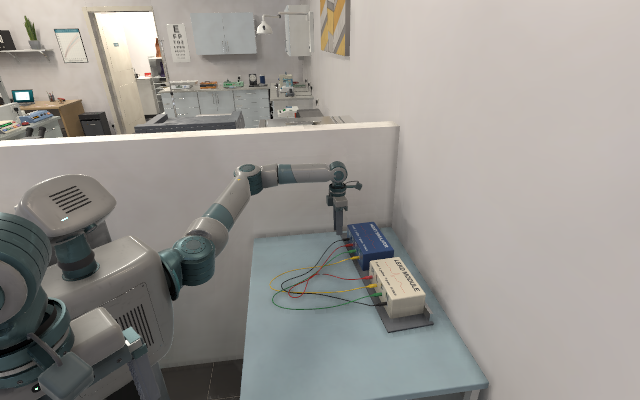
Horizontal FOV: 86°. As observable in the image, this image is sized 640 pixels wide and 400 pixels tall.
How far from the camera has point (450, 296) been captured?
1.13 metres

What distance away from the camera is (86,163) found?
1.38m

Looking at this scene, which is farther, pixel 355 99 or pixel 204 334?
pixel 355 99

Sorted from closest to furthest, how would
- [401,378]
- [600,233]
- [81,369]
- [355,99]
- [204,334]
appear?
1. [81,369]
2. [600,233]
3. [401,378]
4. [204,334]
5. [355,99]

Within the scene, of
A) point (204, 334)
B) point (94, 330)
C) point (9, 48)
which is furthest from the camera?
point (9, 48)

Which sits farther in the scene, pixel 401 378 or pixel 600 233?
pixel 401 378

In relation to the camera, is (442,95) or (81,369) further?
(442,95)

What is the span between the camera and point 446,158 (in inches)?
42.85

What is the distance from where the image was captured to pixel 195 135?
1408 millimetres

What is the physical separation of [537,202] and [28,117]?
455.9cm

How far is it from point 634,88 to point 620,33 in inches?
3.53

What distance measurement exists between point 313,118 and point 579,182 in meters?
1.54

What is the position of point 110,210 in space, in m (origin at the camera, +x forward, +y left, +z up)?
(0.689, 0.424, -0.021)

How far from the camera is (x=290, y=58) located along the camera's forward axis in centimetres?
620.2

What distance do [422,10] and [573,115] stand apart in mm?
770

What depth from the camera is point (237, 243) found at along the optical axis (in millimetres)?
1630

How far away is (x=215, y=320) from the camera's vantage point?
5.951 feet

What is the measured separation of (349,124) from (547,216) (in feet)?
3.20

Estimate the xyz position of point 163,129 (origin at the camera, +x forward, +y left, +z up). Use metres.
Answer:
(1.585, 0.728, 0.328)

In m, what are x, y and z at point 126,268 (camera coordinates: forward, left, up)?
(0.745, 0.423, -0.150)

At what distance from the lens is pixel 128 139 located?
1.37m

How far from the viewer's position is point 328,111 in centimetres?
351.7

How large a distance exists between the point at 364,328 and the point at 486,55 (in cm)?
86.5
